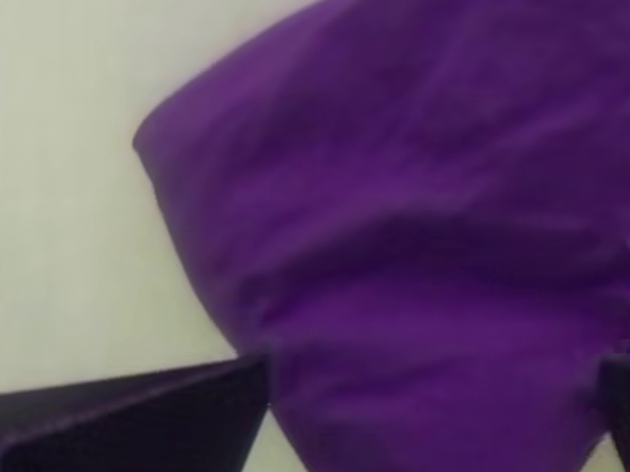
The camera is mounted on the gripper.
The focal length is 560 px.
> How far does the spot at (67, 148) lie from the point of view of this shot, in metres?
0.238 metres
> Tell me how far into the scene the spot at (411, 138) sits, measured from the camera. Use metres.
0.142 metres
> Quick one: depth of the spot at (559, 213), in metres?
0.134 metres
